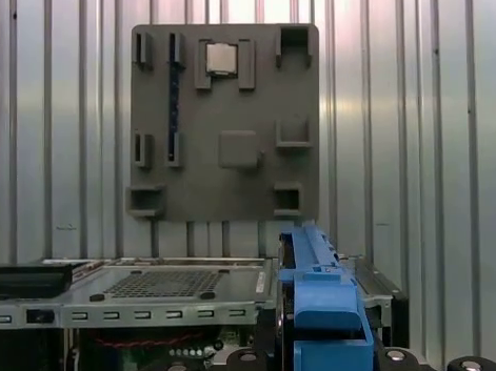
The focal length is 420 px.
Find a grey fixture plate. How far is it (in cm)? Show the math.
Position in the image: (224, 114)
Edge pixels: (222, 25), (222, 220)
Span in pixels = 220 - 25 = 195 px
True span ≈ 21.5 cm
Distance = focal length · true span / span in pixels = 420 · 21.5 / 195 = 46.3 cm
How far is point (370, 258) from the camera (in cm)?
46.7
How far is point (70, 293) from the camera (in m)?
0.318
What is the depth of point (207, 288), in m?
0.326
